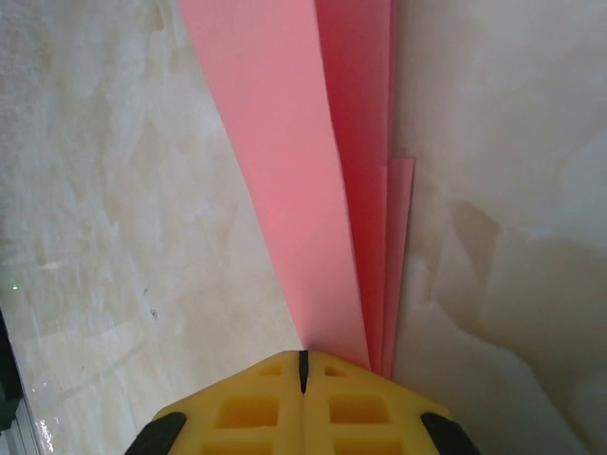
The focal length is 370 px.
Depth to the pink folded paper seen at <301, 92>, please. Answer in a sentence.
The photo places the pink folded paper seen at <301, 92> at a depth of 0.089 metres.
